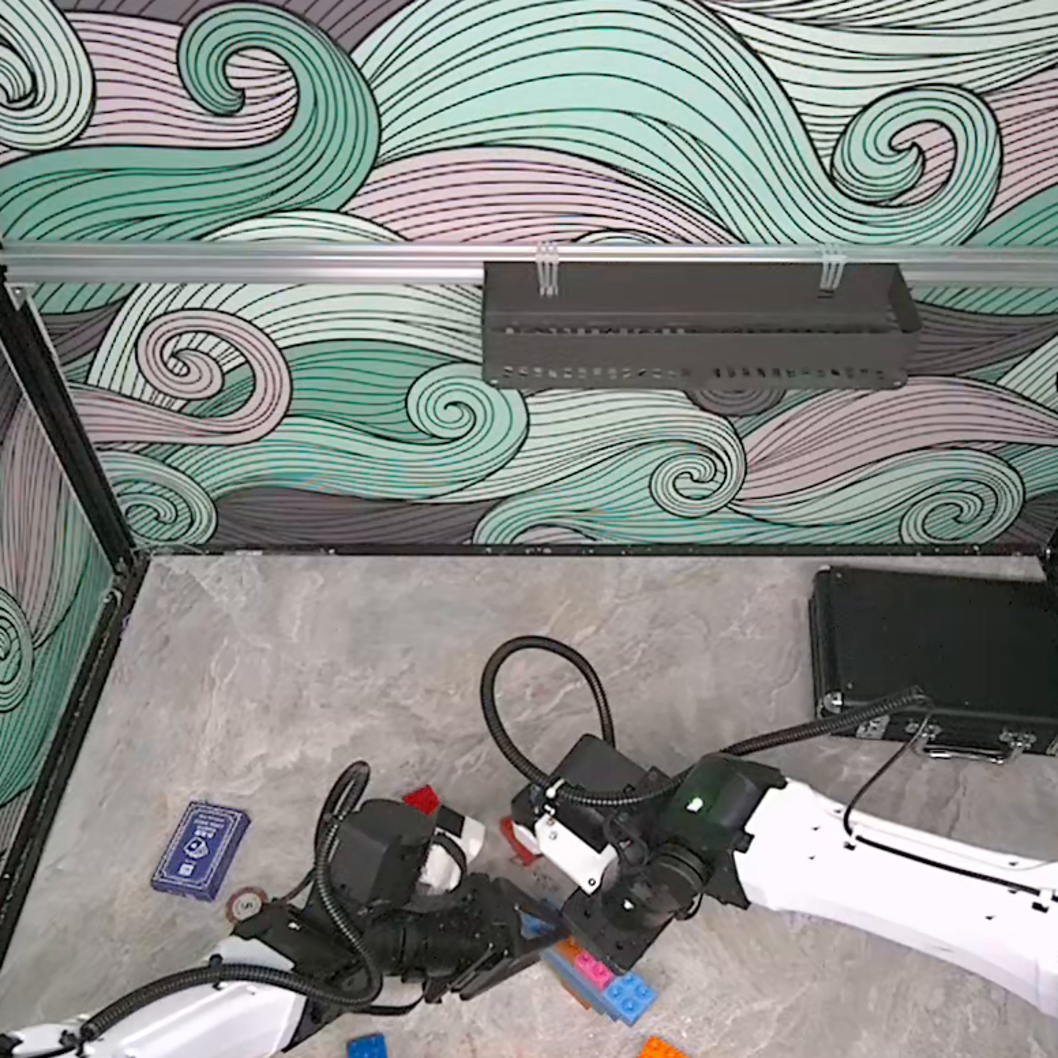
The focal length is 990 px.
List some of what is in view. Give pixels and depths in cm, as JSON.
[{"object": "blue card tag", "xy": [197, 859], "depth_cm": 94.5}]
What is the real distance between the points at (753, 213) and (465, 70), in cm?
29.6
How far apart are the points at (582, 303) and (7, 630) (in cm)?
68.2
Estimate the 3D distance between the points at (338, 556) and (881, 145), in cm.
74.9
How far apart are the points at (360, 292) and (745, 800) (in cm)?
70.4
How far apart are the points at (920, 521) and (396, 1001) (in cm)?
88.7
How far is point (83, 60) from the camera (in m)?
0.845
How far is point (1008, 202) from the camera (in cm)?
94.4
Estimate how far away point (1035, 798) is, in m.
1.015
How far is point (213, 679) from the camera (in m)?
1.113
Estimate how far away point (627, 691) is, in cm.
110.2
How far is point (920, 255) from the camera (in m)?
0.976
